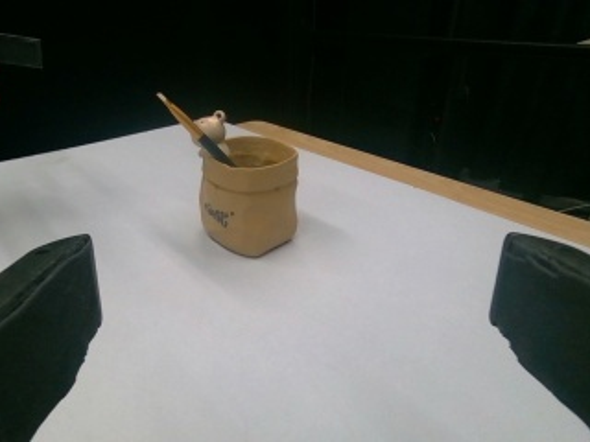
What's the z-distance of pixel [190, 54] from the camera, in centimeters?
120.9
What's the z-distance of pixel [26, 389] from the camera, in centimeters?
5.9
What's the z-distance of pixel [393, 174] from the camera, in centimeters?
53.3
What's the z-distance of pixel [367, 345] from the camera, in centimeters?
24.3
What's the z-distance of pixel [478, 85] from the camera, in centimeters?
162.4
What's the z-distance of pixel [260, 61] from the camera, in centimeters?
145.5
